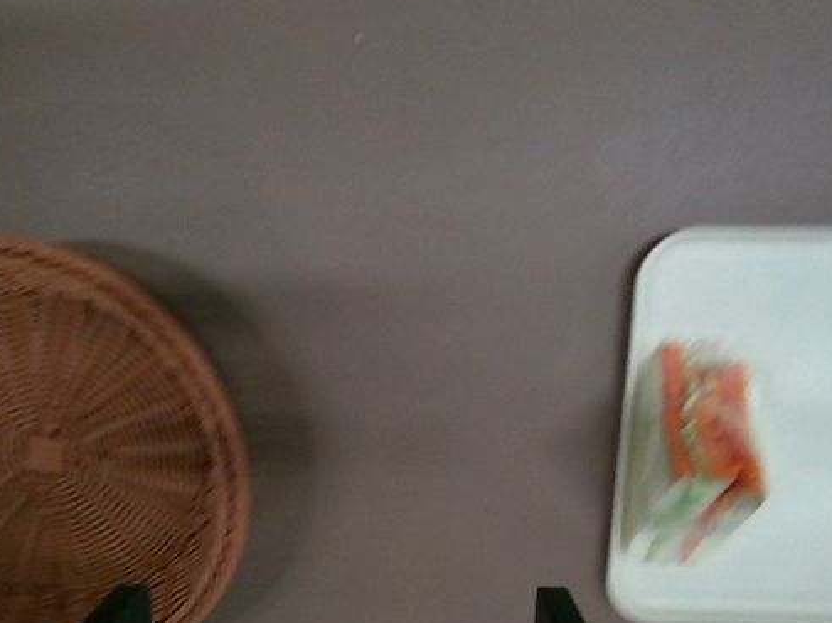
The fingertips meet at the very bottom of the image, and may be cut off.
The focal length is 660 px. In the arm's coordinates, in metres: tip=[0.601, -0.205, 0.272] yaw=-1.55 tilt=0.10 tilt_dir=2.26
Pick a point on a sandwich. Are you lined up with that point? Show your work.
Sandwich: at (693, 452)
Spot straight below the gripper: (407, 373)
Gap right in the picture ≈ 0.172 m
Gap up in the picture ≈ -0.039 m
Picture right, in the arm's axes = (cos(yaw), sin(yaw)) = (cos(-1.55), sin(-1.55)) = (0.021, -1.000)
Picture up, in the arm's axes = (-sin(yaw), cos(yaw)) = (1.000, 0.021)
Move = gap right * picture right + gap up * picture up = 0.172 * (0.021, -1.000) + (-0.039) * (1.000, 0.021) = (-0.035, -0.173) m
New position = tip + move = (0.601, -0.205) + (-0.035, -0.173) = (0.566, -0.378) m
Length of the move = sqrt((-0.035)^2 + (-0.173)^2) = 0.177 m
Lined up (within 0.02 m)? 0.177 >= 0.02, so no
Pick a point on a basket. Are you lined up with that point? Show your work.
Basket: at (32, 435)
Spot straight below the gripper: (407, 373)
Gap right in the picture ≈ -0.257 m
Gap up in the picture ≈ -0.043 m
Picture right, in the arm's axes = (cos(yaw), sin(yaw)) = (cos(-1.55), sin(-1.55)) = (0.021, -1.000)
Picture up, in the arm's axes = (-sin(yaw), cos(yaw)) = (1.000, 0.021)
Move = gap right * picture right + gap up * picture up = -0.257 * (0.021, -1.000) + (-0.043) * (1.000, 0.021) = (-0.048, 0.256) m
New position = tip + move = (0.601, -0.205) + (-0.048, 0.256) = (0.553, 0.051) m
Length of the move = sqrt((-0.048)^2 + 0.256^2) = 0.260 m
Lined up (within 0.02 m)? 0.260 >= 0.02, so no
